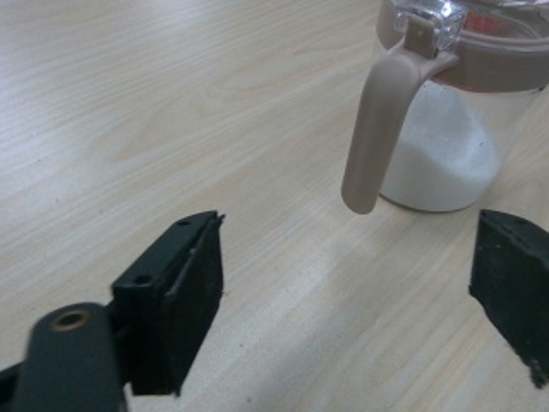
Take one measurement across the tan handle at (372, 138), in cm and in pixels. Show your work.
Real size ≈ 6.4 cm
Edge pixels: (342, 192), (421, 52)
Size in the image = √((421 − 342)² + (192 − 52)²) = 161 px
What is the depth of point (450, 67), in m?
0.134
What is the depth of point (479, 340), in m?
0.157
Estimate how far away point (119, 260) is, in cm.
16.8
